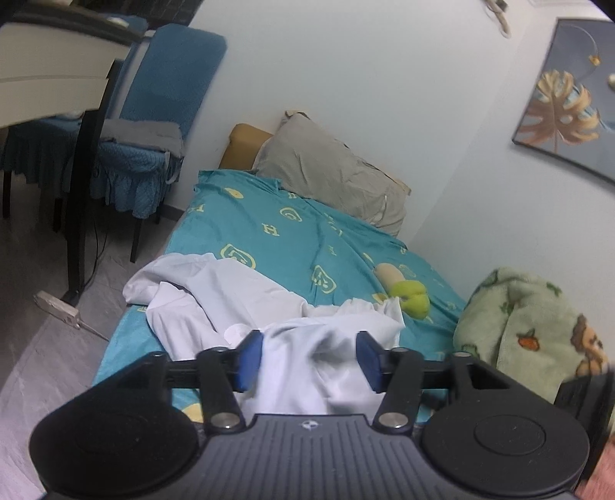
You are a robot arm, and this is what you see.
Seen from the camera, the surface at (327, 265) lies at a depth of 28.1 inches.
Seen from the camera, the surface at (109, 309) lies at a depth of 29.4 inches.
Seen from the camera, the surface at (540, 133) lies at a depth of 35.8 inches.
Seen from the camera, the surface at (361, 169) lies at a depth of 48.1 inches.
